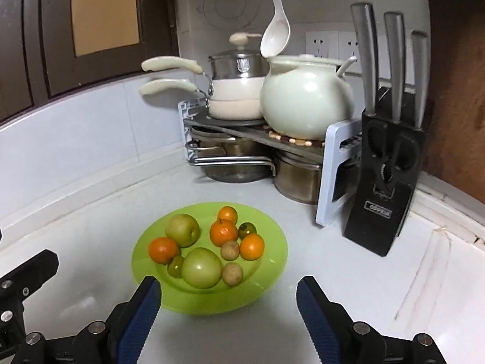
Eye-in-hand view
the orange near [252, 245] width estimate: 3.2 centimetres
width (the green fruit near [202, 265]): 4.6 centimetres
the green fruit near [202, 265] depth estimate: 27.2 centimetres
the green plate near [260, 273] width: 21.2 centimetres
